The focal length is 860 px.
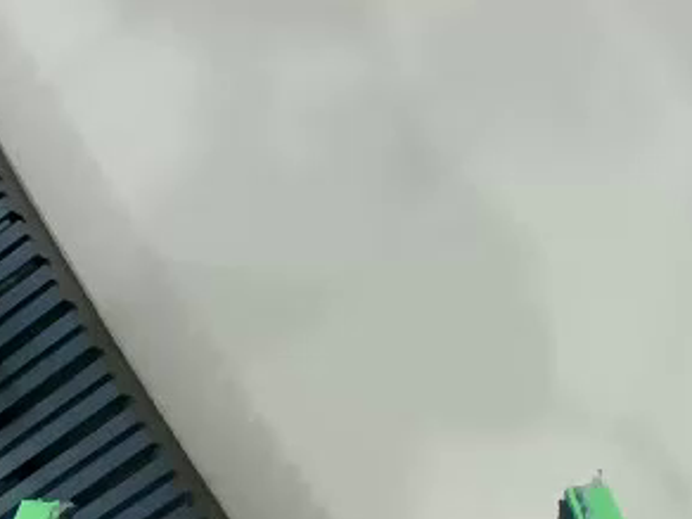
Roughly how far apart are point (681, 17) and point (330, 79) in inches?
4.50

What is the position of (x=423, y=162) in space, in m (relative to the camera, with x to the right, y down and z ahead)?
(0.023, -0.029, 0.253)

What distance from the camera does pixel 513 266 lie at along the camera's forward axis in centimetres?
24.7

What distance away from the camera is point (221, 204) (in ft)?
0.839

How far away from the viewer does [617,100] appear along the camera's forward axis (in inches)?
9.90

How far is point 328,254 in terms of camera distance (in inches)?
9.89

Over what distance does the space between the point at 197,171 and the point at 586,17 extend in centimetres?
13.0

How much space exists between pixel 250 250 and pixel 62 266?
5.6 cm

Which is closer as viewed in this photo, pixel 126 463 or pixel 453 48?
pixel 126 463

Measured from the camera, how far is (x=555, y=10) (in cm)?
25.7

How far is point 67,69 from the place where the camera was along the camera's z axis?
266 millimetres

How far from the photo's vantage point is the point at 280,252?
252mm

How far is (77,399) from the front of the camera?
9.04 inches

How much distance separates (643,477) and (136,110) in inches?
7.48

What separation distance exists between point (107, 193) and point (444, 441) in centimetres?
12.6

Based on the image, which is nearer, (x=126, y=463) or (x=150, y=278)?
(x=126, y=463)

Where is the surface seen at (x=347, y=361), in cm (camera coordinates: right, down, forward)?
(0.0, 2.9, 24.6)

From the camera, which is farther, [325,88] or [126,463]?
[325,88]

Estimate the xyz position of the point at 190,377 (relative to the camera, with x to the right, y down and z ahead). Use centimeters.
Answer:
(-4.6, 3.5, 24.9)

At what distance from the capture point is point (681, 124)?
249mm

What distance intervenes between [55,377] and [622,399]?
16.2 centimetres
